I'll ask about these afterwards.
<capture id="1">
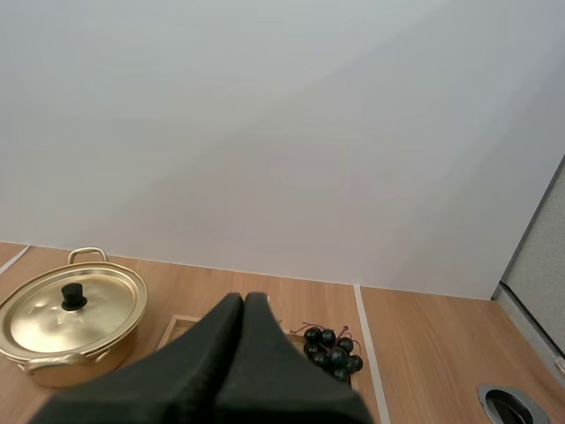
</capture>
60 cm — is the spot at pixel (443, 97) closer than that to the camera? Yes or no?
Yes.
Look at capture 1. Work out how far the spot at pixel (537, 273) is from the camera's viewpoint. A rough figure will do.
Approximately 56 cm.
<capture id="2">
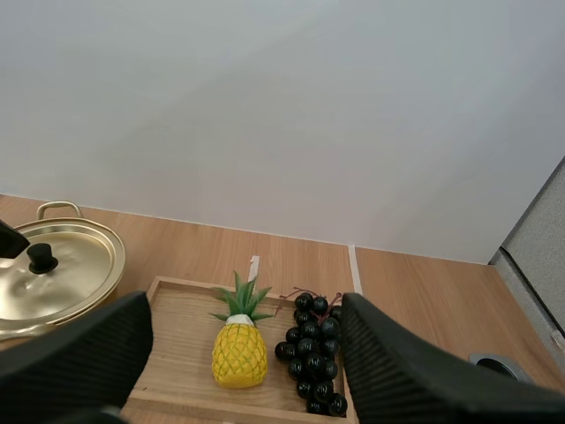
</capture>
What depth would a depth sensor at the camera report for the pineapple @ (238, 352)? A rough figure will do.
The camera is 35 cm from the pineapple @ (238, 352).
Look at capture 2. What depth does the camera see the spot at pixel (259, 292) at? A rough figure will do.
It's about 42 cm away.
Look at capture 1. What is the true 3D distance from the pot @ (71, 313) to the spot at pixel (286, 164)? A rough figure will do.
The distance is about 35 cm.
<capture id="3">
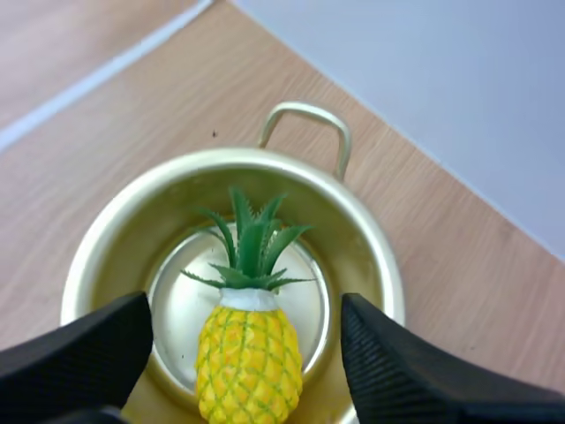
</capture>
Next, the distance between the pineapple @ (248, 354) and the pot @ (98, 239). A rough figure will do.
About 9 cm.
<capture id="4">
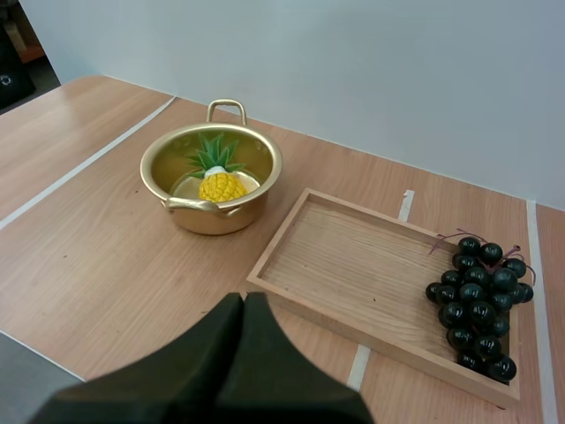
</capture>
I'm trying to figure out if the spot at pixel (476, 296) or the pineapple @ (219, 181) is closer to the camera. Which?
Going with the spot at pixel (476, 296).
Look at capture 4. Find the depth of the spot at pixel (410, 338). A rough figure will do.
It's 33 cm away.
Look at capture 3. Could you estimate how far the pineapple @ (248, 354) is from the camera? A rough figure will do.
Its depth is about 17 cm.
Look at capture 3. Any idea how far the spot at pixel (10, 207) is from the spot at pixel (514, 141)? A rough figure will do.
Around 35 cm, point to point.
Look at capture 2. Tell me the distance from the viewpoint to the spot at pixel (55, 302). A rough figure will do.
Somewhere near 35 cm.
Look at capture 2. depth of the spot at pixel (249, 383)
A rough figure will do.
It's about 35 cm away.
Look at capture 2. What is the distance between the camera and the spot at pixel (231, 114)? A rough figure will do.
That's 48 cm.
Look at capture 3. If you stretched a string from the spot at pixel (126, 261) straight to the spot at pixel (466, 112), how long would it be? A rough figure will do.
Straight line: 25 cm.
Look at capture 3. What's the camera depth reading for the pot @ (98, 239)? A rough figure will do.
Looks like 17 cm.
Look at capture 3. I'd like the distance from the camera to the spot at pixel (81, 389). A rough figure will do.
Somewhere near 8 cm.
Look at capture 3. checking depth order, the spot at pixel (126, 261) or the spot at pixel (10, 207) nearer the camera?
It looks like the spot at pixel (126, 261) is nearer.
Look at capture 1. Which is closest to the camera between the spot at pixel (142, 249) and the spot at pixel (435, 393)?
Should be the spot at pixel (435, 393).
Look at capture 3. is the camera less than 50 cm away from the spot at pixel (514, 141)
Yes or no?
Yes.
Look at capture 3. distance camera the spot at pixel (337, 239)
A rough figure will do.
Roughly 21 cm.
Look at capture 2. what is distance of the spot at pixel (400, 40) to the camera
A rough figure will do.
Estimated at 41 cm.
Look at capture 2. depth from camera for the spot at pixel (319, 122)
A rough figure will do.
Looks like 48 cm.
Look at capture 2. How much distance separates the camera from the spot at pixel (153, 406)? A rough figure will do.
Its depth is about 35 cm.
